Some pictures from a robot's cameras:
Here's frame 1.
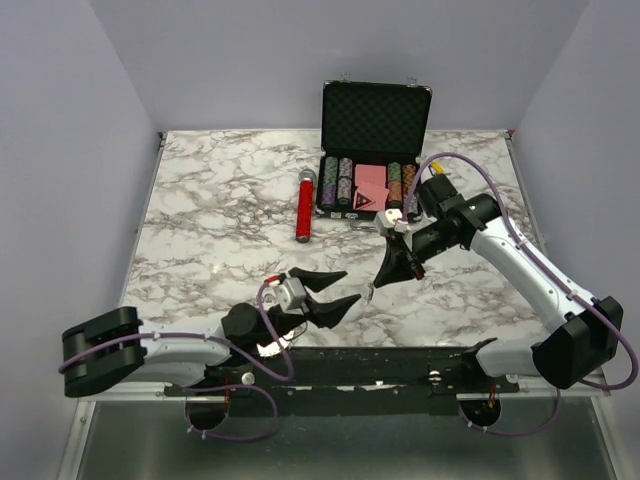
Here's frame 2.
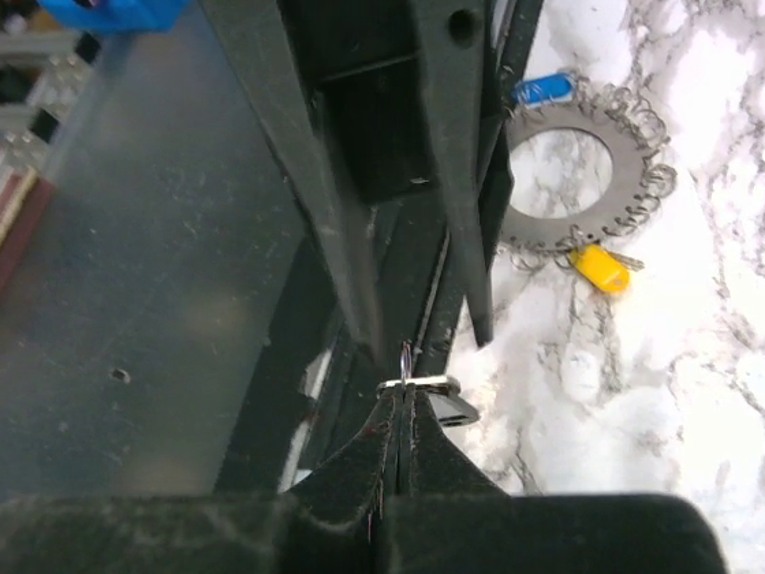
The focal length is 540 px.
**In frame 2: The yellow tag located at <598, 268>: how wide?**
23 millimetres

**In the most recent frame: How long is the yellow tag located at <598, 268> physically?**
43 millimetres

